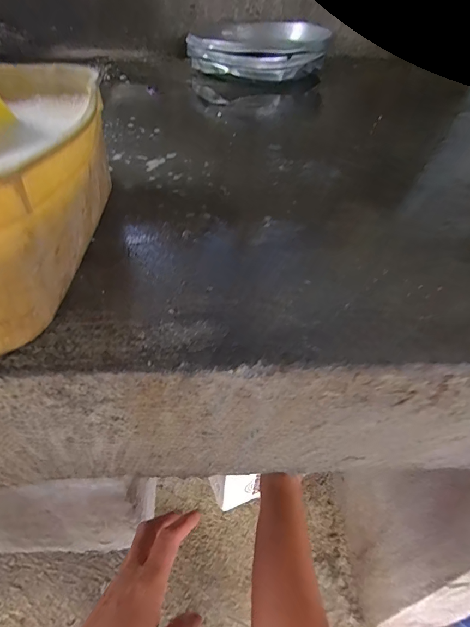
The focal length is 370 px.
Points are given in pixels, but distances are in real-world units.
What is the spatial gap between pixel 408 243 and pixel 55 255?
19.6 cm

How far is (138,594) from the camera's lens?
0.896 feet

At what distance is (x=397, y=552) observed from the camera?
1.699ft

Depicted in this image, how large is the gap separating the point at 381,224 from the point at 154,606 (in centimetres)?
31.3

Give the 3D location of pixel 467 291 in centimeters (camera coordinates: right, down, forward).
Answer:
(12.0, -1.1, 19.3)

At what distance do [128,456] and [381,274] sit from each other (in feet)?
0.554

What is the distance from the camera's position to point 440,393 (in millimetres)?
174

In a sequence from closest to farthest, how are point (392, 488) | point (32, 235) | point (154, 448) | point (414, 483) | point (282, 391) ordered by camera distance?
point (32, 235) < point (282, 391) < point (154, 448) < point (414, 483) < point (392, 488)

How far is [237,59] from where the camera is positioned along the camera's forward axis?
48.7 centimetres

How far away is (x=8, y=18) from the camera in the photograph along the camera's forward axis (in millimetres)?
600

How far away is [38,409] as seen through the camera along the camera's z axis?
167mm

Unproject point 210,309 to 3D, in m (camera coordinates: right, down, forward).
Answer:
(-0.011, -0.002, 0.176)

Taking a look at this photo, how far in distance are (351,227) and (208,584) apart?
72.9cm

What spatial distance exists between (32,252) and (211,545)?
0.768m

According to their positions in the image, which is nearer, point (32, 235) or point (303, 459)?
point (32, 235)

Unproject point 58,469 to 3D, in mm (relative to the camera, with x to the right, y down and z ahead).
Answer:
(-97, 86, 205)

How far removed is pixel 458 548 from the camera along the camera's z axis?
1.274 ft

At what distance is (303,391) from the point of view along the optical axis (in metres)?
0.167

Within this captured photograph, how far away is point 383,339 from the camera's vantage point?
6.54 inches

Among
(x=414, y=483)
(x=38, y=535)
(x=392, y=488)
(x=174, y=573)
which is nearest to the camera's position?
(x=38, y=535)

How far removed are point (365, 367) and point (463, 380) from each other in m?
0.049

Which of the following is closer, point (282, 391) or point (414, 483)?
point (282, 391)

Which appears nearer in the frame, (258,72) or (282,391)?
(282,391)
